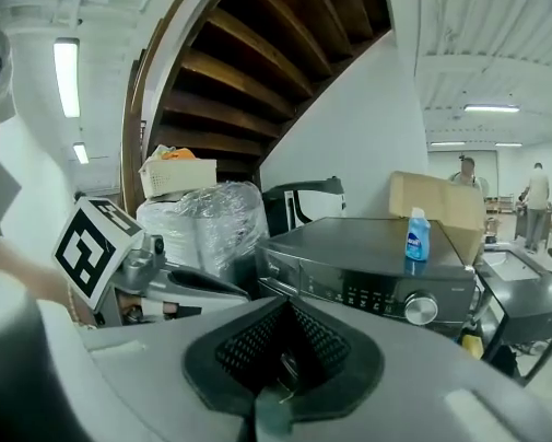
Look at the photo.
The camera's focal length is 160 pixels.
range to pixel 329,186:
1054 mm
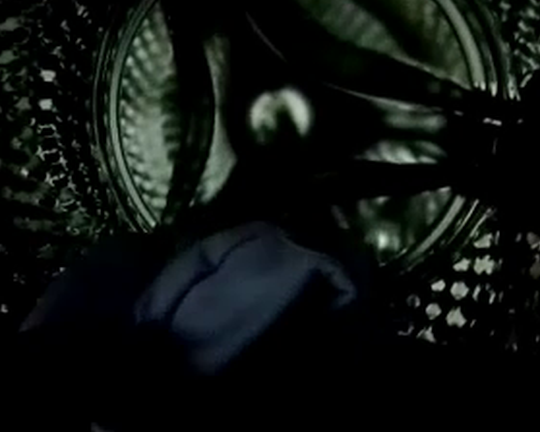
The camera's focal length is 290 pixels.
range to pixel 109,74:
351 mm
